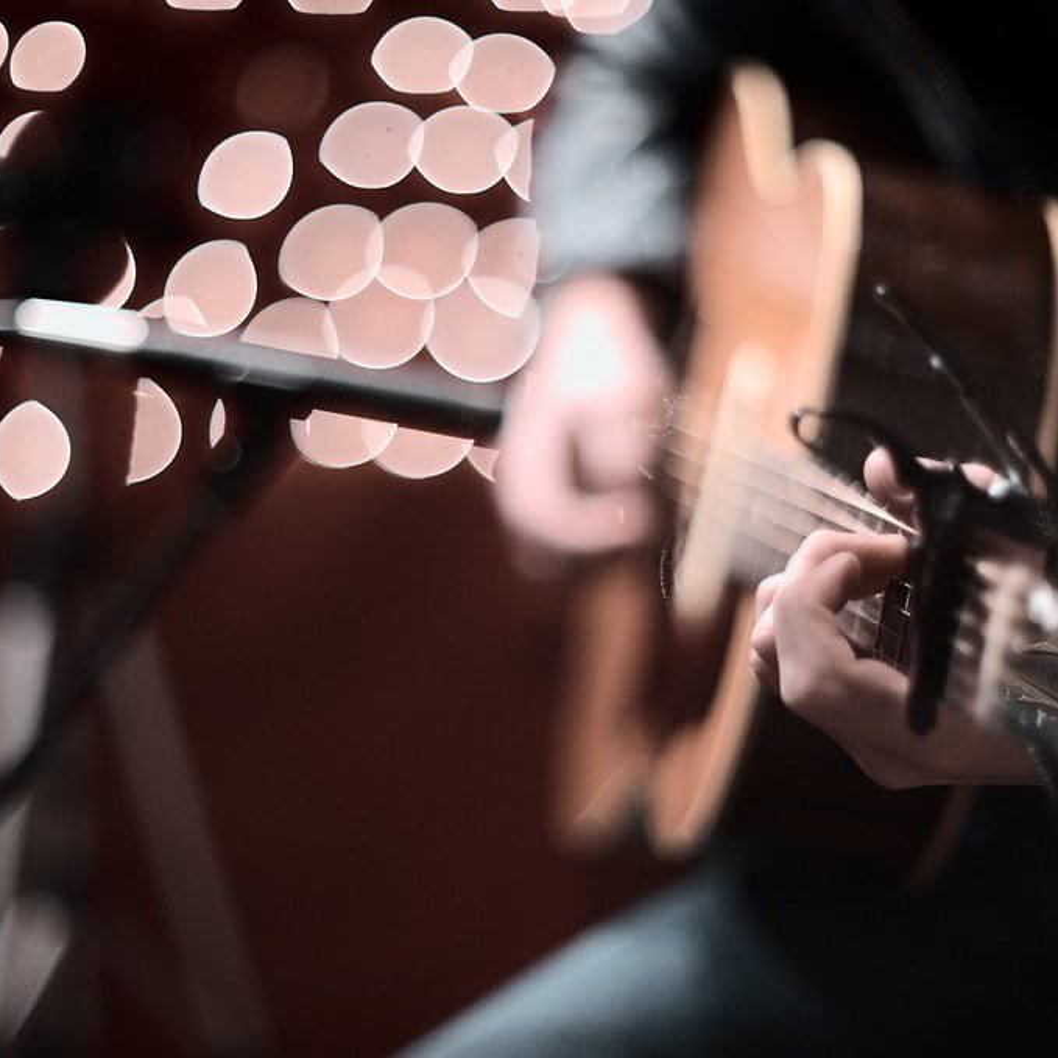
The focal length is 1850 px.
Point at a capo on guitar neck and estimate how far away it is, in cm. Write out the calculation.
Position in the image: (954, 514)
Endpoints: (884, 284), (931, 728)
Apparent span = √((931 - 884)² + (728 - 284)²) = 446 px
Physical span ≈ 14.3 cm
Distance = focal length × physical span / apparent span = 1850 × 14.3 / 446 = 59.3 cm
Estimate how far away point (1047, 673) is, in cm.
58.7
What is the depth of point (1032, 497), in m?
0.599
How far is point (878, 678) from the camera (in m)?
0.602
